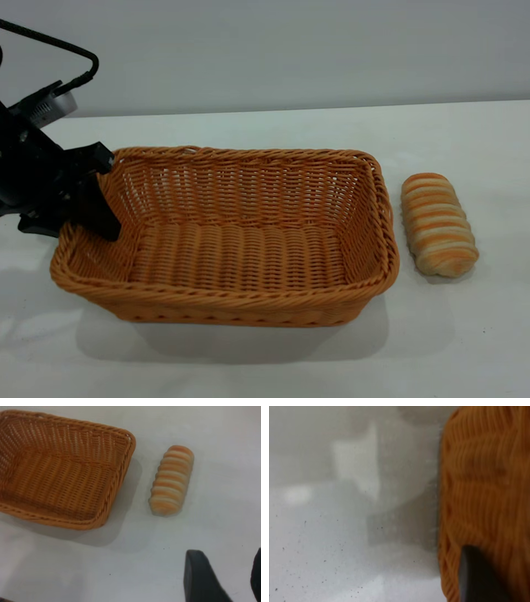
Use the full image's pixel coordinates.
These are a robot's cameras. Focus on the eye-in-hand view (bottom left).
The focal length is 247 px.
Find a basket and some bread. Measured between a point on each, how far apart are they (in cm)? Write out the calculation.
Basket: pixel (122, 467), depth: about 42.9 cm
Bread: pixel (171, 479), depth: about 45.1 cm
Offset across the image: about 9.0 cm
Depth offset = 45.1 - 42.9 = 2.2 cm
Distance = sqrt(offset across the image^2 + depth offset^2) = sqrt(9.0^2 + 2.2^2) = 9.3 cm
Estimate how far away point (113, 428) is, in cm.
46.3
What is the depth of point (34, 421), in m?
0.493
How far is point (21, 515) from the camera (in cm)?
40.4
